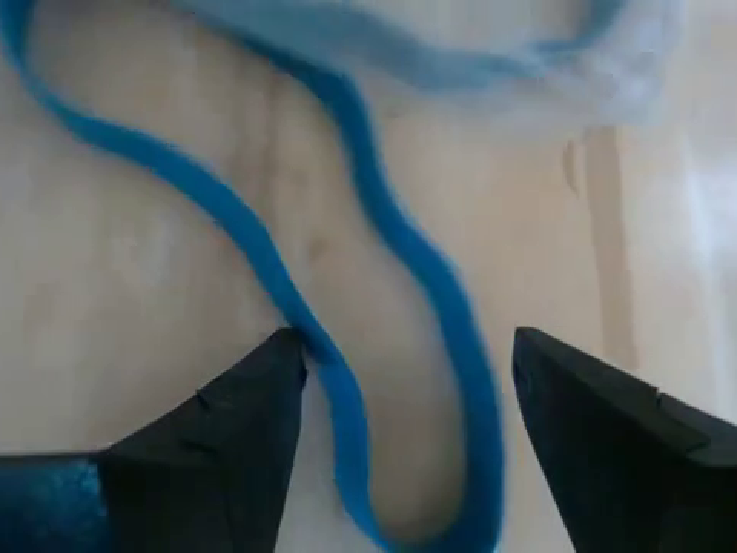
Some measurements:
Where along the depth axis is the point at (x=498, y=429), counting from the camera?
[1] 9 inches
[2] 5 inches
[3] 16 inches
[4] 29 inches
Answer:
[2]
Quick one: depth of the point at (x=168, y=205)?
[1] 19 inches
[2] 41 inches
[3] 9 inches
[4] 4 inches
Answer:
[4]
What distance separates the point at (x=469, y=394) from the camera in inches? A rough figure will do.
Answer:
5 inches.
Estimate the real-world distance between the point at (x=642, y=370) and the point at (x=168, y=205).
[1] 10 inches
[2] 5 inches
Answer:
[2]
How far is the point at (x=642, y=370) from where the picture was taken?
[1] 12 inches
[2] 24 inches
[3] 6 inches
[4] 48 inches
Answer:
[3]
For this image, determine the depth of the point at (x=49, y=268).
[1] 5 inches
[2] 4 inches
Answer:
[2]
What is the Euclidean distance between the point at (x=469, y=394) and the point at (x=49, y=268)?
[1] 8 inches
[2] 4 inches
Answer:
[2]
